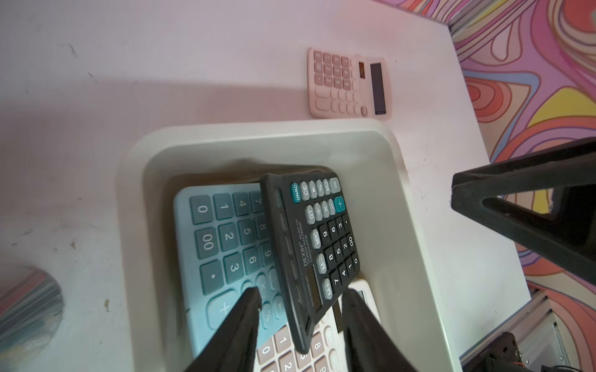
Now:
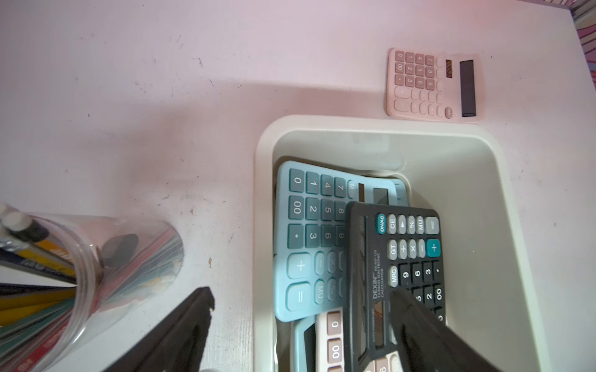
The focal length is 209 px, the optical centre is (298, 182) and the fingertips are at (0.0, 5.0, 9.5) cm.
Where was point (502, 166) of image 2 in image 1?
[396, 154]
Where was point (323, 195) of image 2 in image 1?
[238, 216]
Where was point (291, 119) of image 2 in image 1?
[168, 132]
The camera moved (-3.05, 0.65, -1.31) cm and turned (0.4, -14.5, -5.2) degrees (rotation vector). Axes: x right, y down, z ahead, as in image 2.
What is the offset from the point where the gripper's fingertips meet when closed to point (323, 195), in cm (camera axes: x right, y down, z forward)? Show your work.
Same point in image 1: (238, 216)
Lens distortion: small
Without the rotation = (238, 216) rotated by (-0.4, 14.5, 5.2) degrees = (290, 213)
Shift in x = 290 - 323 = -33 px
Pixels from centre = 290 - 298 = -8 px
Depth = (focal length * move right - pixels from centre * move ahead) / shift = (209 * (-3.05) - (-8) * (-1.31)) / (-33) = (-637.45 - 10.48) / (-33) = -647.93 / (-33) = 19.6 cm
Right of the camera = (x - centre x) * depth / focal length = (323 - 298) * 19.6 / 209 = 2.3 cm
Down from the camera = (y - centre y) * depth / focal length = (195 - 182) * 19.6 / 209 = 1.2 cm
Offset = (right, down, depth) - fingertips = (2.3, 1.2, 19.6) - (0.0, 5.0, 9.5) = (2.3, -3.8, 10.1) cm
Between the fingers? no
